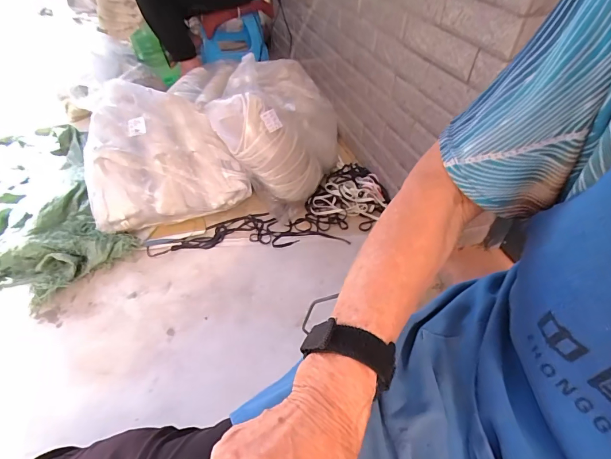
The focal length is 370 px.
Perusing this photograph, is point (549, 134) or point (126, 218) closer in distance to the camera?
point (549, 134)

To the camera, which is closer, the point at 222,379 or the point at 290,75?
the point at 222,379

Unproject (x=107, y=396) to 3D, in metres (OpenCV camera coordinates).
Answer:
(-0.368, 0.309, 0.678)

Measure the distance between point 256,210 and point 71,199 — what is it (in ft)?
1.721

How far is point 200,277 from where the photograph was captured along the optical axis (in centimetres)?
89.6

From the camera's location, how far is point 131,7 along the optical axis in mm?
1530

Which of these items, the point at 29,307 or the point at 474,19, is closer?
the point at 474,19

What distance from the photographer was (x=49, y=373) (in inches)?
27.83

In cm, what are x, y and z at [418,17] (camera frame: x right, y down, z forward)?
(25.4, -47.6, 82.2)

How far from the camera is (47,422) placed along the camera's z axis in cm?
63.7

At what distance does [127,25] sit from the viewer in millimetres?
1631

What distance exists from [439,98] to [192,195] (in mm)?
665

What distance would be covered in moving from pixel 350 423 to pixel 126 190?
2.998 ft

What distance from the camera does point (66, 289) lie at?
34.35 inches

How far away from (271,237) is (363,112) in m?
0.483

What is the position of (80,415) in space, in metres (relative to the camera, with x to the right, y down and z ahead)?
(-0.400, 0.330, 0.648)

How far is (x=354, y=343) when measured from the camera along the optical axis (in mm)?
233

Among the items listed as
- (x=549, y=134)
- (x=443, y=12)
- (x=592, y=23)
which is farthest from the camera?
(x=443, y=12)

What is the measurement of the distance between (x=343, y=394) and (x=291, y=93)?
39.49 inches

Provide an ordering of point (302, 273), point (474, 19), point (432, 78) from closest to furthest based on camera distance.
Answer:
point (474, 19)
point (432, 78)
point (302, 273)

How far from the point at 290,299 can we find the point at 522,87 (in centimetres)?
67.9

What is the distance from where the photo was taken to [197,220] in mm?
1044

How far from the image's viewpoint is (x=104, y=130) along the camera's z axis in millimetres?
1001
